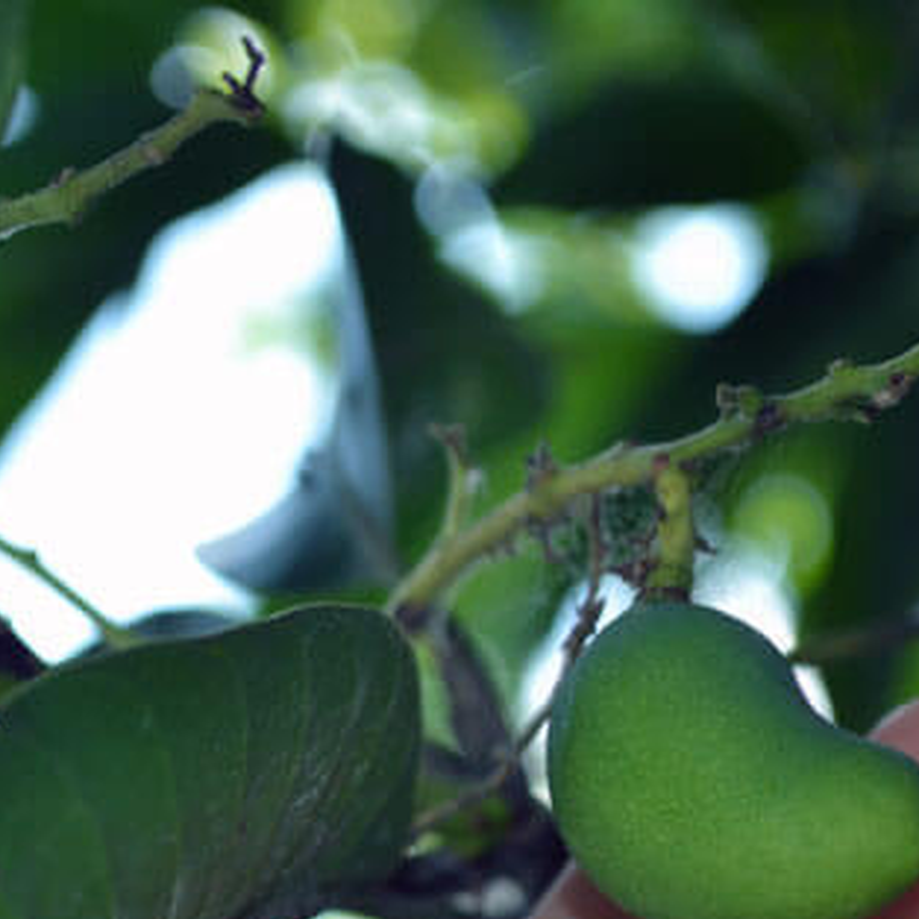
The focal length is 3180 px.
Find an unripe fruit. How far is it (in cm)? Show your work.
Pixel: (726, 785)
Endpoints: (565, 685), (899, 894)
Size in the image = √((899 - 565)² + (894 - 685)²) = 394 px
True size ≈ 3.6 cm
Depth = focal length · true size / size in the image = 3180 · 3.6 / 394 = 29.1 cm
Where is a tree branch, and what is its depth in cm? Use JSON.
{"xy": [776, 412], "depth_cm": 29.7}
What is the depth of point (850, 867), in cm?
28.6
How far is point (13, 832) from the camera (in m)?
0.26
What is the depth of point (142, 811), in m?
0.27
